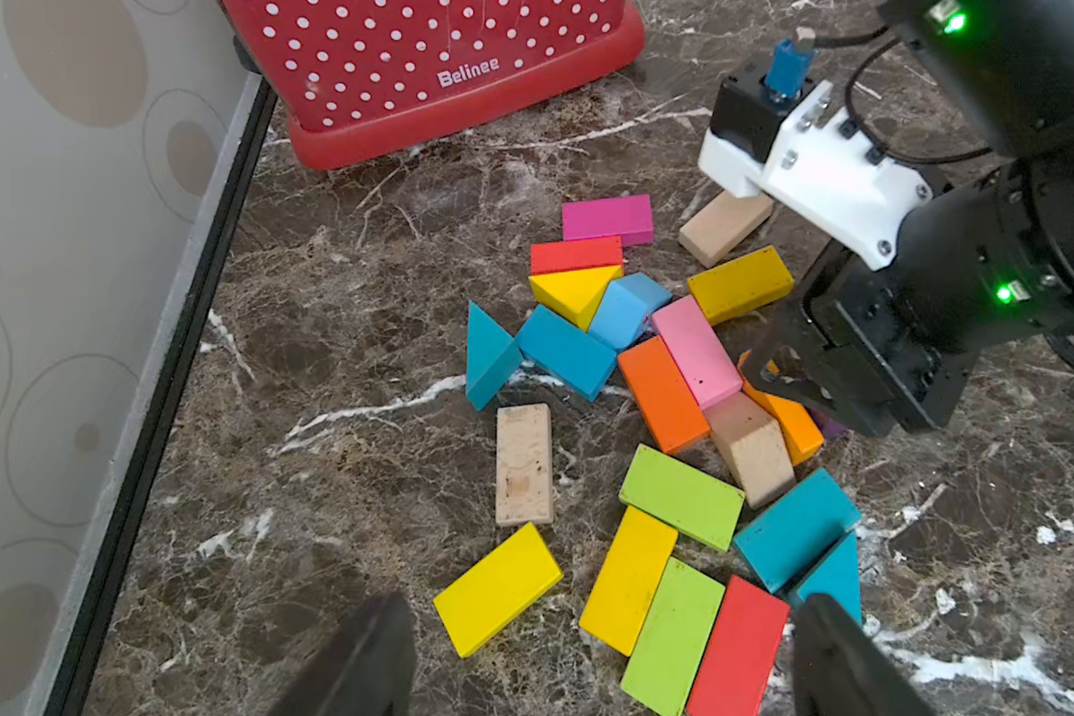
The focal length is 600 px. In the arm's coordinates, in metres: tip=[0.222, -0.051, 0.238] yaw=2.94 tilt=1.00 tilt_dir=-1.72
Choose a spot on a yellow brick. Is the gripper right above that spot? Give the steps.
Yellow brick: at (491, 594)
Going straight down, the gripper lands at: (633, 647)
Offset right in the image ~ -0.071 m
Offset up in the image ~ 0.022 m
Image right, in the arm's axes = (cos(yaw), sin(yaw)) = (cos(2.94), sin(2.94)) = (-0.980, 0.200)
Image up, in the arm's axes = (-sin(yaw), cos(yaw)) = (-0.200, -0.980)
Move = offset right * image right + offset up * image up = -0.071 * (-0.980, 0.200) + 0.022 * (-0.200, -0.980) = (0.065, -0.036) m
Target = tip + move = (0.222, -0.051) + (0.065, -0.036) = (0.287, -0.087) m
Length of the move = sqrt(0.065**2 + (-0.036)**2) = 0.074 m
Lined up (within 0.02 m)? 0.074 >= 0.02, so no
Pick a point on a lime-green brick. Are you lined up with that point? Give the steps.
Lime-green brick: at (664, 664)
Going straight down, the gripper lands at: (633, 647)
Offset right in the image ~ 0.015 m
Offset up in the image ~ -0.007 m
Image right, in the arm's axes = (cos(yaw), sin(yaw)) = (cos(2.94), sin(2.94)) = (-0.980, 0.200)
Image up, in the arm's axes = (-sin(yaw), cos(yaw)) = (-0.200, -0.980)
Move = offset right * image right + offset up * image up = 0.015 * (-0.980, 0.200) + (-0.007) * (-0.200, -0.980) = (-0.013, 0.010) m
Target = tip + move = (0.222, -0.051) + (-0.013, 0.010) = (0.209, -0.041) m
Length of the move = sqrt((-0.013)**2 + 0.010**2) = 0.016 m
Lined up (within 0.02 m)? 0.016 < 0.02, so yes
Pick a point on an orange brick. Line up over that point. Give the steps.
Orange brick: at (676, 419)
Going straight down, the gripper lands at: (633, 647)
Offset right in the image ~ 0.028 m
Offset up in the image ~ 0.104 m
Image right, in the arm's axes = (cos(yaw), sin(yaw)) = (cos(2.94), sin(2.94)) = (-0.980, 0.200)
Image up, in the arm's axes = (-sin(yaw), cos(yaw)) = (-0.200, -0.980)
Move = offset right * image right + offset up * image up = 0.028 * (-0.980, 0.200) + 0.104 * (-0.200, -0.980) = (-0.048, -0.096) m
Target = tip + move = (0.222, -0.051) + (-0.048, -0.096) = (0.174, -0.147) m
Length of the move = sqrt((-0.048)**2 + (-0.096)**2) = 0.107 m
Lined up before the move (within 0.02 m)? 0.107 >= 0.02, so no
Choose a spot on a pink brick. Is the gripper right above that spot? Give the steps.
Pink brick: at (687, 334)
Going straight down, the gripper lands at: (633, 647)
Offset right in the image ~ 0.037 m
Offset up in the image ~ 0.152 m
Image right, in the arm's axes = (cos(yaw), sin(yaw)) = (cos(2.94), sin(2.94)) = (-0.980, 0.200)
Image up, in the arm's axes = (-sin(yaw), cos(yaw)) = (-0.200, -0.980)
Move = offset right * image right + offset up * image up = 0.037 * (-0.980, 0.200) + 0.152 * (-0.200, -0.980) = (-0.067, -0.142) m
Target = tip + move = (0.222, -0.051) + (-0.067, -0.142) = (0.155, -0.193) m
Length of the move = sqrt((-0.067)**2 + (-0.142)**2) = 0.157 m
Lined up (within 0.02 m)? 0.157 >= 0.02, so no
